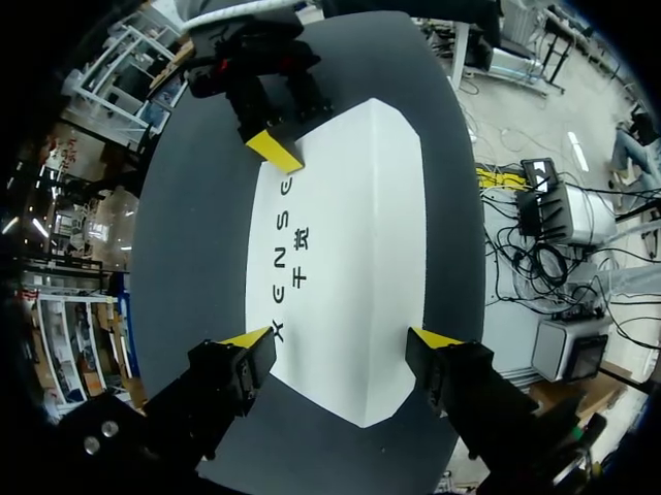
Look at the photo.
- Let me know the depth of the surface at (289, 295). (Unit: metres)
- It's roughly 0.144 m from the lens.
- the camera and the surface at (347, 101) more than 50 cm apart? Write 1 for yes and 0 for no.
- 0
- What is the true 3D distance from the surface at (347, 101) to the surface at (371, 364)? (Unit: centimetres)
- approx 29.1 cm
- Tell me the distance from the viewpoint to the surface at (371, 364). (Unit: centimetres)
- Roughly 9.7 cm.
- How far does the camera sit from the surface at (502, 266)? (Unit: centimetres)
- It's about 71.9 cm away.
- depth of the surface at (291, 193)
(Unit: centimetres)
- About 14.8 cm.
